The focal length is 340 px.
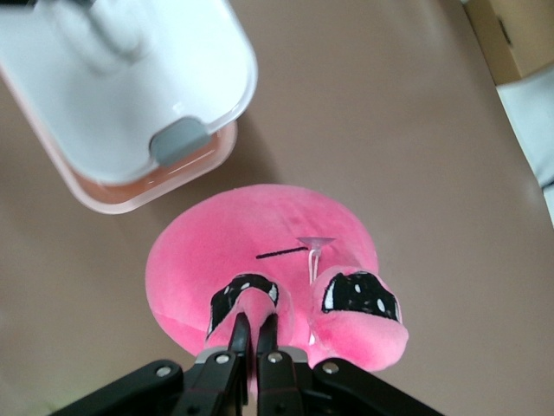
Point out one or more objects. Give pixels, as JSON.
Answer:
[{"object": "box", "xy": [195, 156]}]

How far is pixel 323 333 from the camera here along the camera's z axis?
0.620 feet

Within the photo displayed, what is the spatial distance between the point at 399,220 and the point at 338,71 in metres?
0.282

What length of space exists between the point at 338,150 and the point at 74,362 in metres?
0.613

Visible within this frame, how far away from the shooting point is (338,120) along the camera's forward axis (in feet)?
1.895

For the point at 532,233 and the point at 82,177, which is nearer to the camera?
the point at 82,177

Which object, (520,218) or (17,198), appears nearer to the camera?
(17,198)

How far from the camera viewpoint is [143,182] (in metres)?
0.483

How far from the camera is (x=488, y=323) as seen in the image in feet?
2.087

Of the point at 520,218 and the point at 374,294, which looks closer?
the point at 374,294

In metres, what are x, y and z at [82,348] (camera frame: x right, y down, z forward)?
(-0.357, 0.253, 0.603)

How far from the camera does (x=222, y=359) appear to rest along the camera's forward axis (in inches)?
4.61

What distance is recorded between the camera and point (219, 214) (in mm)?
253

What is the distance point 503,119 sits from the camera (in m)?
0.592

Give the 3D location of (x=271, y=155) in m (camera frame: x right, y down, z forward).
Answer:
(-0.013, -0.093, 0.579)

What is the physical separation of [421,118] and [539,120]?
0.218 meters

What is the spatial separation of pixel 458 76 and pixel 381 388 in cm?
62.6

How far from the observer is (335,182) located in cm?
59.1
